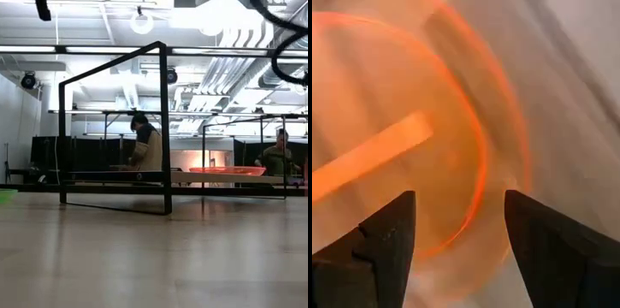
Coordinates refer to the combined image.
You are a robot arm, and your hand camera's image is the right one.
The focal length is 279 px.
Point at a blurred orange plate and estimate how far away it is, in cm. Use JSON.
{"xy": [374, 146], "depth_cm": 14.3}
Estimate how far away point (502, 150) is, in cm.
11.1
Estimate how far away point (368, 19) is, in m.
0.122
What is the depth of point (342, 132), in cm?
15.1
